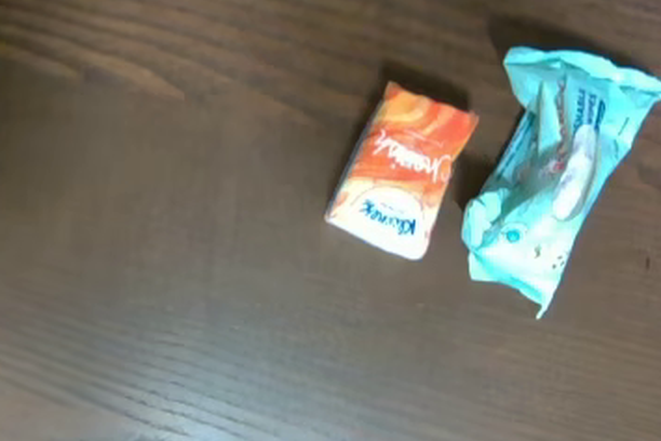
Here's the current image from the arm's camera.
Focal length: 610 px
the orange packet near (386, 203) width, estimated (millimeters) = 46
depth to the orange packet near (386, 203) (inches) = 11
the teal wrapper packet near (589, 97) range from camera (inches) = 11
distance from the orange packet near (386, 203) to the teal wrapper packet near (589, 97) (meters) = 0.10
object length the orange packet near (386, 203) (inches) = 3
